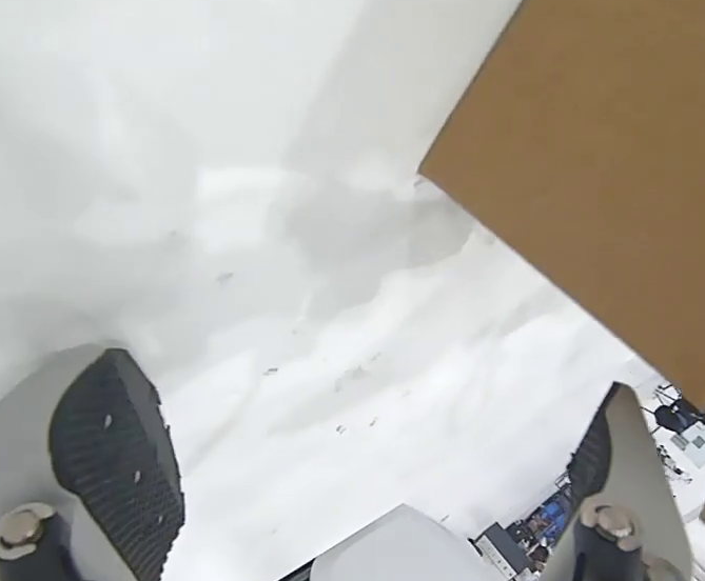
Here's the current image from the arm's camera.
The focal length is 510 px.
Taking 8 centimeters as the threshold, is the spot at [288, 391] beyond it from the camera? yes
